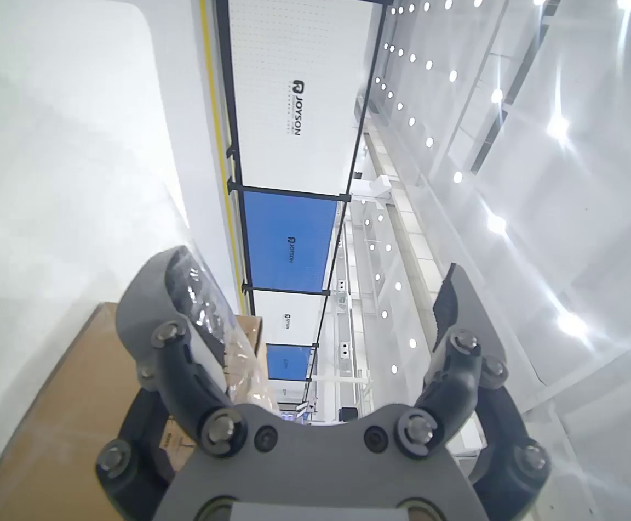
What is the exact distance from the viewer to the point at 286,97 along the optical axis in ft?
6.304

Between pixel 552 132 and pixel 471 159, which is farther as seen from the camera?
pixel 471 159

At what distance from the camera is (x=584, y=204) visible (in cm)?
306.8

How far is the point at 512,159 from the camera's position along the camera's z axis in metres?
4.102

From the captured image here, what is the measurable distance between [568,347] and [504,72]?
447.2 cm

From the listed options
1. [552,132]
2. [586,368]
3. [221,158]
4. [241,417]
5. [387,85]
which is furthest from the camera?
[387,85]

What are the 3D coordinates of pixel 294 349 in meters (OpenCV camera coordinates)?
(-0.334, 1.432, 4.234)

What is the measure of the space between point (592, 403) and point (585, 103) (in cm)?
380.1

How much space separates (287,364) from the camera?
450.0 cm

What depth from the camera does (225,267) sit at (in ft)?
8.527

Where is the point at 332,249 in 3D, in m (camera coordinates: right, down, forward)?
(0.191, -0.120, 2.919)

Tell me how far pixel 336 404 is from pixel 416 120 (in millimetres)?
7226

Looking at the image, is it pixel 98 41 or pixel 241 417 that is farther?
pixel 98 41

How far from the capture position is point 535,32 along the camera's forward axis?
340.8 cm

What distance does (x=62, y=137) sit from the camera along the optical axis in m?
0.196

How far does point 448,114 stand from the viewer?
544.9 centimetres

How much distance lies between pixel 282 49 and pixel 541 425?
17.984 feet

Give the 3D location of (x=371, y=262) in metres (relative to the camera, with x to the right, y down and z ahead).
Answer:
(1.622, 0.052, 7.512)

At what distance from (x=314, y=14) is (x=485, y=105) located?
4463 mm

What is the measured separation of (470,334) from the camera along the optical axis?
0.270 feet

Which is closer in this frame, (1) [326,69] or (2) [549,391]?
(1) [326,69]

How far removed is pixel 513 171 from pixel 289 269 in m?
4.011

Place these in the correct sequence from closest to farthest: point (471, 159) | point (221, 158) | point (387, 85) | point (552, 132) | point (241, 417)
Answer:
1. point (241, 417)
2. point (221, 158)
3. point (552, 132)
4. point (471, 159)
5. point (387, 85)
